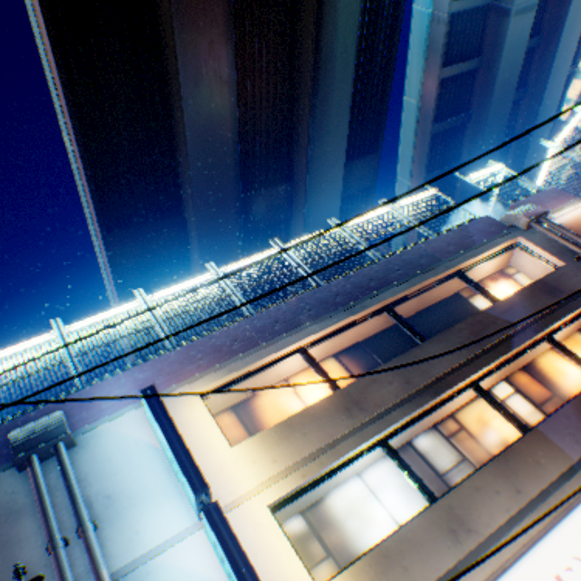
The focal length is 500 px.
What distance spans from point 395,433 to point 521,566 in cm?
313

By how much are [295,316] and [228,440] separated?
377 centimetres

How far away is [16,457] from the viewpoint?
928 centimetres

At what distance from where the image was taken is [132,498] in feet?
30.5

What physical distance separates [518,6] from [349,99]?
11.0 meters

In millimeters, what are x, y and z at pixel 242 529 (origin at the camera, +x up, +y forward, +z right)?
(-4216, 8941, -861)

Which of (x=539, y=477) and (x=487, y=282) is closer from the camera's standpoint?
(x=539, y=477)

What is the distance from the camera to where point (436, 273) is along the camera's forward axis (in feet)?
47.1

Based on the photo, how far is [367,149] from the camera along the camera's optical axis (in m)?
31.1

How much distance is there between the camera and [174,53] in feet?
63.5

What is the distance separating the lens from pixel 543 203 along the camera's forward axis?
17.4m

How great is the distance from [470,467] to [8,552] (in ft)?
29.9

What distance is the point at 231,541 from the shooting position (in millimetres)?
7906

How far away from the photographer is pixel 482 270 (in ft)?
51.9

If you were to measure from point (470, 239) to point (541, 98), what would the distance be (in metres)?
23.8

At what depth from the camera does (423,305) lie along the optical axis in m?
14.9

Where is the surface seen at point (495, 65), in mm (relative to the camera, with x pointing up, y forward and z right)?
(13335, 28992, 12071)

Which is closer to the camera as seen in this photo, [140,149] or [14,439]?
[14,439]

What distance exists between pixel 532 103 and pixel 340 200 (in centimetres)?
1624

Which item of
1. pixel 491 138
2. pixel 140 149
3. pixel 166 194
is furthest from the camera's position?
pixel 491 138

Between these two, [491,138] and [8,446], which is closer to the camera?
[8,446]

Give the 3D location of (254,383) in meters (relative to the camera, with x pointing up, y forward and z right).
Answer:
(-2.26, 12.23, -0.89)

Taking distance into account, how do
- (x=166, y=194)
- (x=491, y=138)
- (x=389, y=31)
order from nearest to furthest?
(x=166, y=194), (x=389, y=31), (x=491, y=138)
